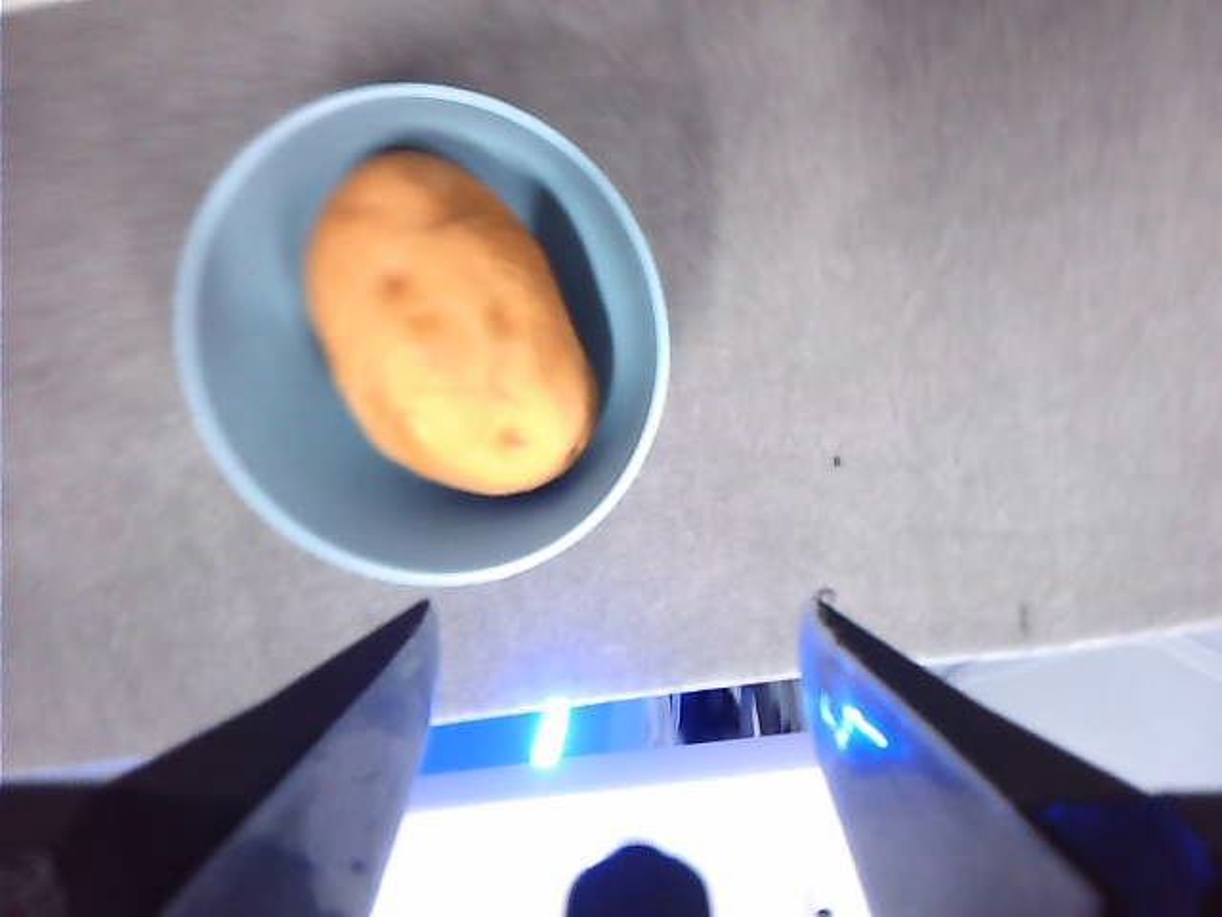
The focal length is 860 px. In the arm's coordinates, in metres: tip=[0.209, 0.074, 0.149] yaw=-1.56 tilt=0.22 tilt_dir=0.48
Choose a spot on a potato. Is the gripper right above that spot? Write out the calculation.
Potato: at (461, 367)
Going straight down, the gripper lands at: (668, 461)
Gap right in the picture: about -0.047 m
Gap up in the picture: about 0.034 m
Picture right, in the arm's axes = (cos(yaw), sin(yaw)) = (cos(-1.56), sin(-1.56)) = (0.011, -1.000)
Picture up, in the arm's axes = (-sin(yaw), cos(yaw)) = (1.000, 0.011)
Move = gap right * picture right + gap up * picture up = -0.047 * (0.011, -1.000) + 0.034 * (1.000, 0.011) = (0.033, 0.047) m
New position = tip + move = (0.209, 0.074) + (0.033, 0.047) = (0.242, 0.121) m
Distance to move = sqrt(0.033^2 + 0.047^2) = 0.057 m
Lined up (within 0.02 m)? 0.057 >= 0.02, so no
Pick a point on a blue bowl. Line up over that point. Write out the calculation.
Blue bowl: at (277, 428)
Going straight down, the gripper lands at: (668, 461)
Gap right in the picture: about -0.104 m
Gap up in the picture: about 0.014 m
Picture right, in the arm's axes = (cos(yaw), sin(yaw)) = (cos(-1.56), sin(-1.56)) = (0.011, -1.000)
Picture up, in the arm's axes = (-sin(yaw), cos(yaw)) = (1.000, 0.011)
Move = gap right * picture right + gap up * picture up = -0.104 * (0.011, -1.000) + 0.014 * (1.000, 0.011) = (0.013, 0.104) m
New position = tip + move = (0.209, 0.074) + (0.013, 0.104) = (0.222, 0.178) m
Distance to move = sqrt(0.013^2 + 0.104^2) = 0.105 m
Lined up before the move (within 0.02 m)? 0.105 >= 0.02, so no
